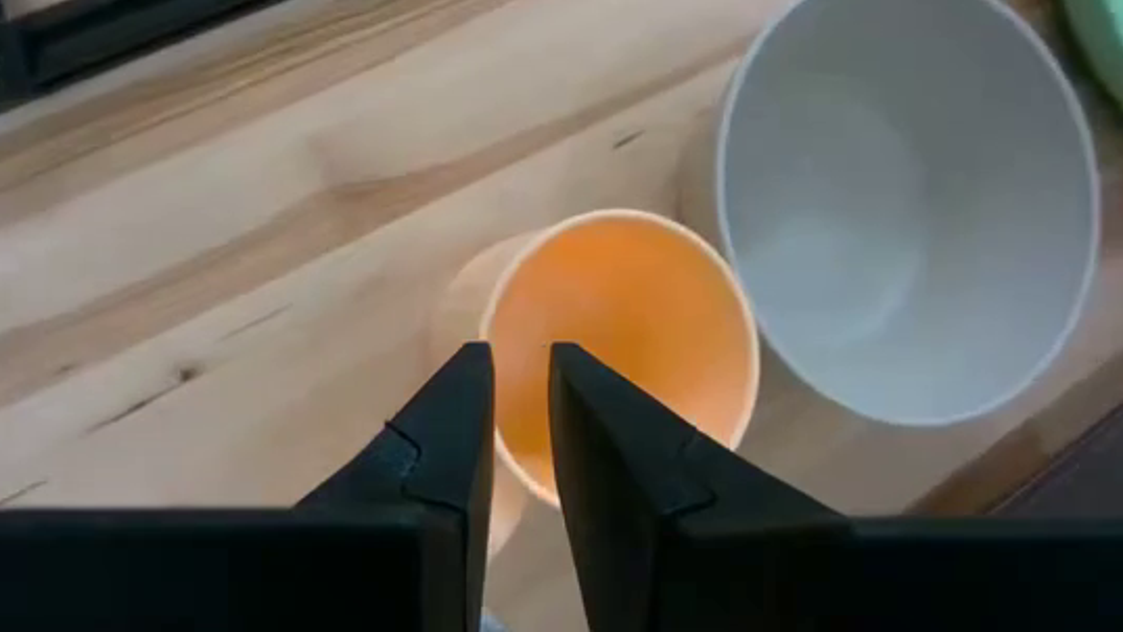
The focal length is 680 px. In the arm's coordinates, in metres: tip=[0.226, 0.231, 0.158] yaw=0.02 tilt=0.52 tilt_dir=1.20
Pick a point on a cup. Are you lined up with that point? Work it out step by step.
Cup: pixel (613, 283)
Going straight down, the gripper lands at: (406, 364)
Error right in the image ≈ 0.062 m
Error up in the image ≈ 0.027 m
Image right, in the arm's axes = (cos(yaw), sin(yaw)) = (cos(0.02), sin(0.02)) = (1.000, 0.020)
Image up, in the arm's axes = (-sin(yaw), cos(yaw)) = (-0.020, 1.000)
Move = error right × image right + error up × image up = 0.062 × (1.000, 0.020) + 0.027 × (-0.020, 1.000) = (0.061, 0.028) m
Target = tip + move = (0.226, 0.231) + (0.061, 0.028) = (0.287, 0.259) m
Distance to move = √(0.061² + 0.028²) = 0.067 m
Lined up (within 0.02 m)? 0.067 ≥ 0.02, so no
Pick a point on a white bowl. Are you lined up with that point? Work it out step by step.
White bowl: pixel (906, 174)
Going straight down, the gripper lands at: (406, 364)
Error right in the image ≈ 0.232 m
Error up in the image ≈ 0.085 m
Image right, in the arm's axes = (cos(yaw), sin(yaw)) = (cos(0.02), sin(0.02)) = (1.000, 0.020)
Image up, in the arm's axes = (-sin(yaw), cos(yaw)) = (-0.020, 1.000)
Move = error right × image right + error up × image up = 0.232 × (1.000, 0.020) + 0.085 × (-0.020, 1.000) = (0.230, 0.090) m
Target = tip + move = (0.226, 0.231) + (0.230, 0.090) = (0.456, 0.321) m
Distance to move = √(0.230² + 0.090²) = 0.247 m
Lined up (within 0.02 m)? 0.247 ≥ 0.02, so no
